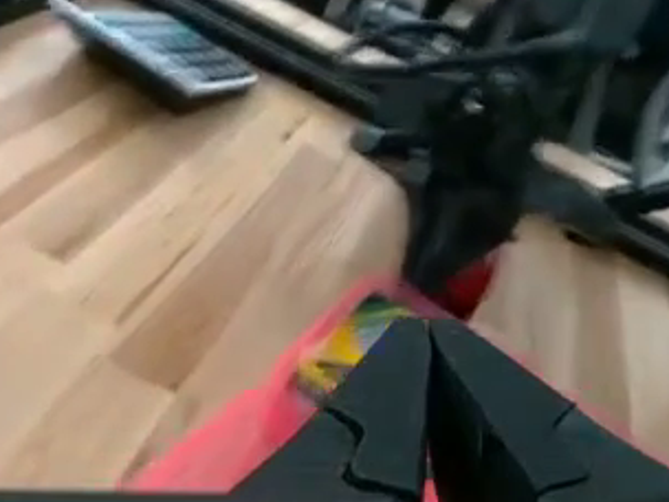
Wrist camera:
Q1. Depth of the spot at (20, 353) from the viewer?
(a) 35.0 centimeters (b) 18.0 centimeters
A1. a

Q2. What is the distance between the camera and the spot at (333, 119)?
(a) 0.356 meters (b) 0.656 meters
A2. b

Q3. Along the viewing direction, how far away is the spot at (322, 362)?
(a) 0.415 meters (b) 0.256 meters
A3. a

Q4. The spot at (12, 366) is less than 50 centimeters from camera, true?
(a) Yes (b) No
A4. a

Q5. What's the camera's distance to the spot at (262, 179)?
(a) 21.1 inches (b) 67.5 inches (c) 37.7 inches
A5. a

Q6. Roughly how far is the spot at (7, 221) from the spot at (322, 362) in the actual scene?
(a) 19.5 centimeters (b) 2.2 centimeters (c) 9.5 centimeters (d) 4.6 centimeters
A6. a

